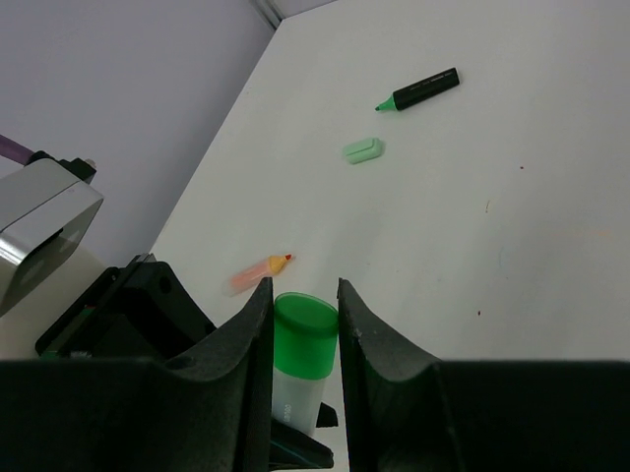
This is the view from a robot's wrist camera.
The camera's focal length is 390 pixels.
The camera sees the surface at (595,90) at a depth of 33 centimeters.
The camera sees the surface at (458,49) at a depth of 45 centimeters.
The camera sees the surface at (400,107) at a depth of 45 centimeters.
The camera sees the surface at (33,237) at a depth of 11 centimeters.
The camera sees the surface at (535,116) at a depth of 35 centimeters.
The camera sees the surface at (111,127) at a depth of 64 centimeters.
